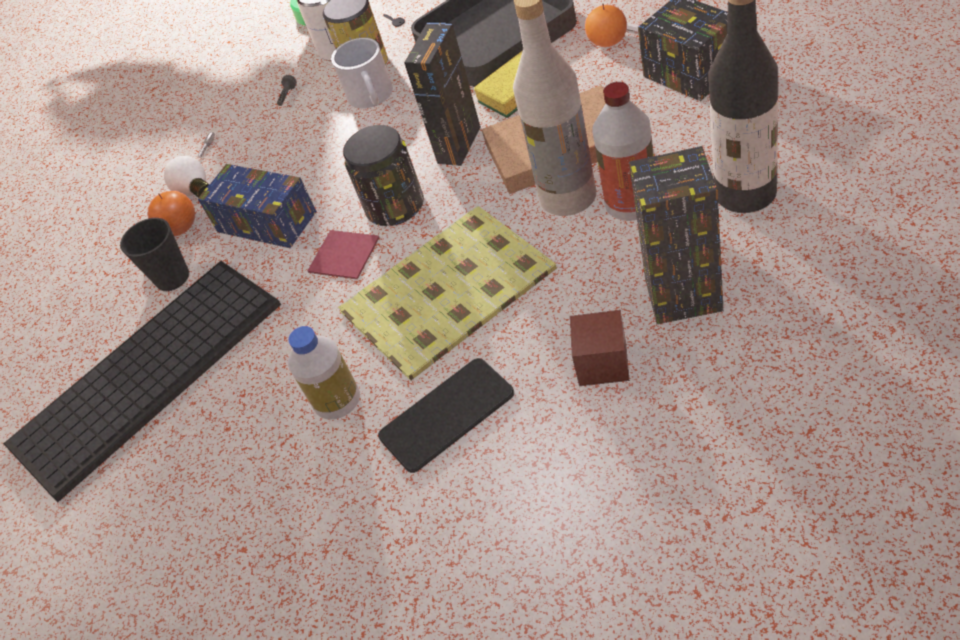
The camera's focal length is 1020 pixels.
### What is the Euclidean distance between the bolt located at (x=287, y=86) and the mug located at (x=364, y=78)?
That's roughly 0.18 m.

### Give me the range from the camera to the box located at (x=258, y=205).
Roughly 1.35 m from the viewpoint.

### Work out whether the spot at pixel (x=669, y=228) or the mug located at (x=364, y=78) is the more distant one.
The mug located at (x=364, y=78), by depth.

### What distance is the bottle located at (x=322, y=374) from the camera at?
Approximately 1.12 m.

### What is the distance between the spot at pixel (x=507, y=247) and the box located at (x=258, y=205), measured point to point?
Close to 0.34 m.

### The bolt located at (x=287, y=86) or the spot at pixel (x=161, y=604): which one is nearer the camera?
That would be the spot at pixel (x=161, y=604).

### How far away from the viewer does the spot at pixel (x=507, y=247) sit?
It's roughly 1.29 m from the lens.

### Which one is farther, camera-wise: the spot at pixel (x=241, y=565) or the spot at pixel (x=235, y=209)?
The more distant is the spot at pixel (x=235, y=209).

